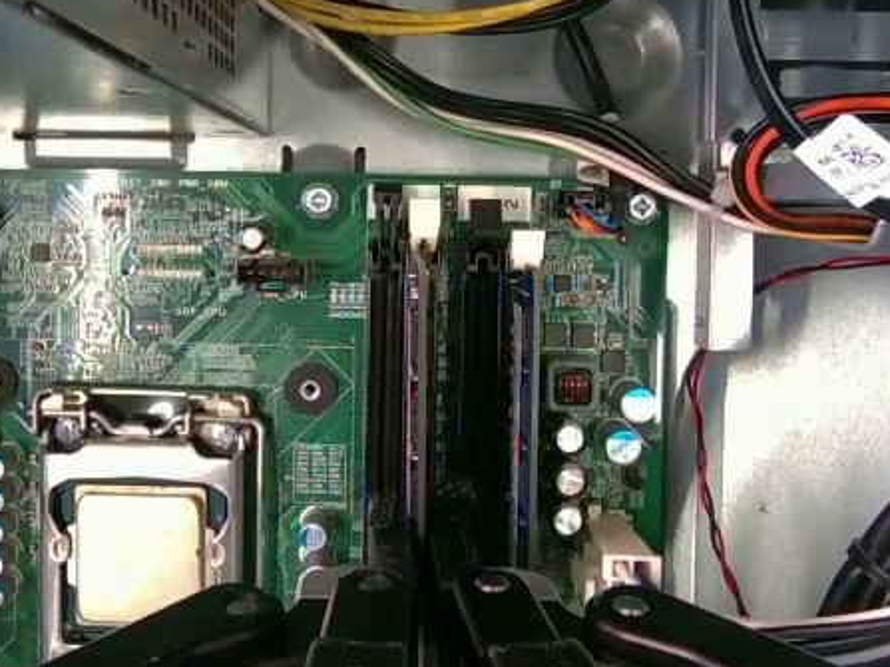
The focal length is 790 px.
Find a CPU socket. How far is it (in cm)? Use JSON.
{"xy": [152, 500], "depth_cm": 17.7}
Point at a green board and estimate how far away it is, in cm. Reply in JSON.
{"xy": [112, 289], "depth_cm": 18.2}
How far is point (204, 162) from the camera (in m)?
0.19
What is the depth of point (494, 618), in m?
0.09
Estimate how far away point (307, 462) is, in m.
0.18
